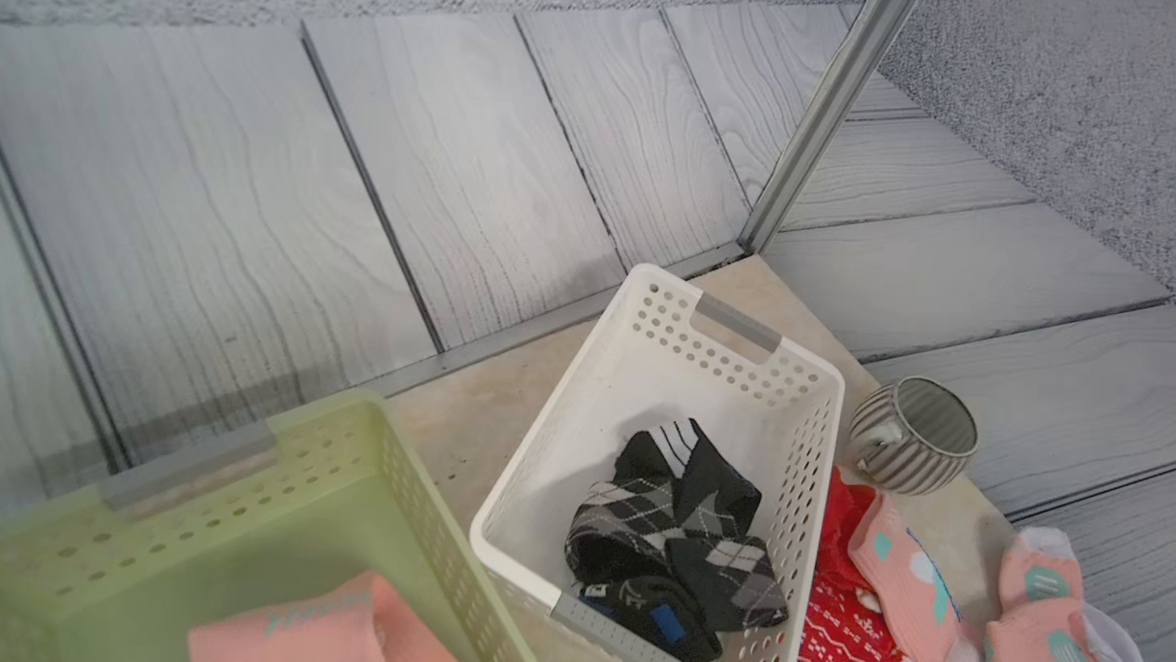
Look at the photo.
Edge to edge, the striped grey cup spans 11.6 cm.
The range from the camera to the white perforated plastic basket is 50.2 cm.
In camera coordinates, the striped grey cup has a depth of 47.3 cm.
